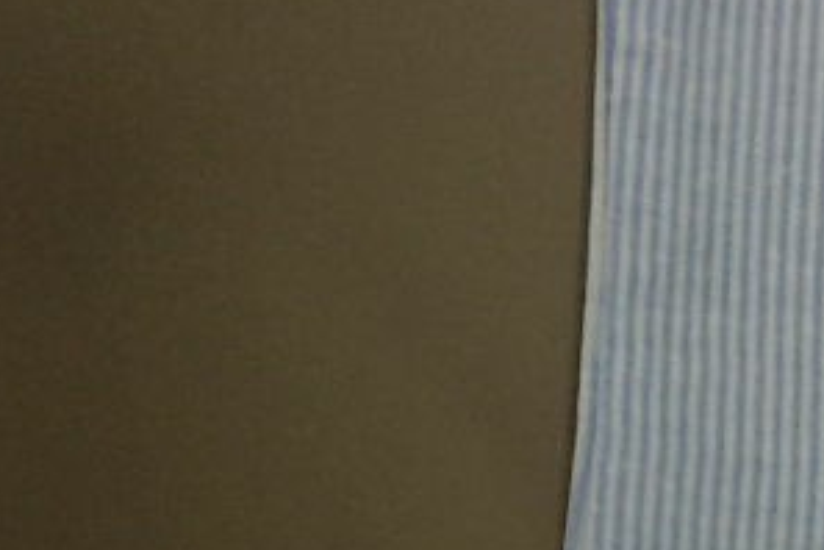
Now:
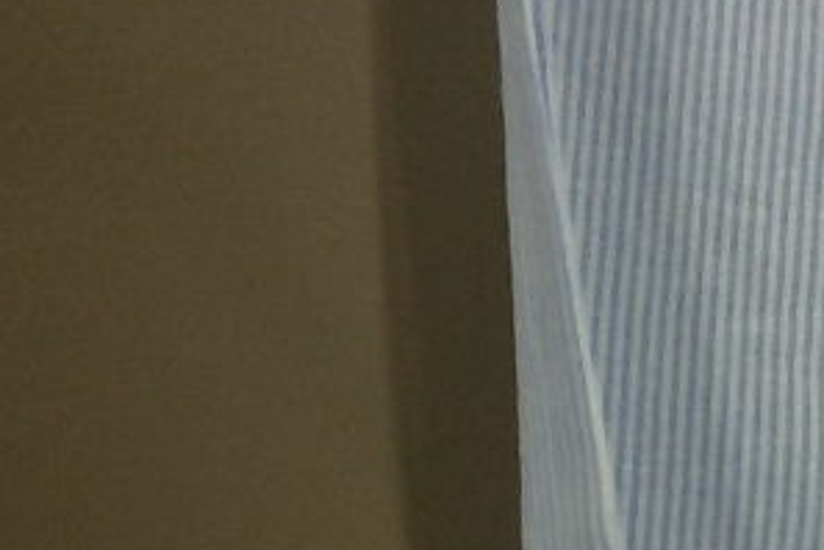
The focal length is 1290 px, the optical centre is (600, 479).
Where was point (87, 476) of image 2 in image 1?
[346, 478]
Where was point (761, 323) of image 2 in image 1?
out of view
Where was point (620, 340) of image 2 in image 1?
out of view
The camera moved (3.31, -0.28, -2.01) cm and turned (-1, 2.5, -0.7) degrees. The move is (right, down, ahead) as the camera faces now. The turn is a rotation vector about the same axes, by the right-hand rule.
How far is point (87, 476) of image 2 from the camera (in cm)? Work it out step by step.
Match in image 1: (346, 478)
Lens distortion: small
Without the rotation = (346, 478) rotated by (1, -2.5, 0.7) degrees = (287, 452)
Parallax in x = 287 - 87 = 200 px
Pixels from centre = 287 - 600 = -313 px
Depth = (focal length · move right - pixels from centre · move ahead) / parallax = (1290 · 3.31 - (-313) · (-2.01)) / 200 = (4269.9 - 629.13) / 200 = 3640.77 / 200 = 18.2 cm
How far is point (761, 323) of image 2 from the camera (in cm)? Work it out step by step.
Match in image 1: out of view, so can't triangulate
Depth by eye ≈ 20.1 cm
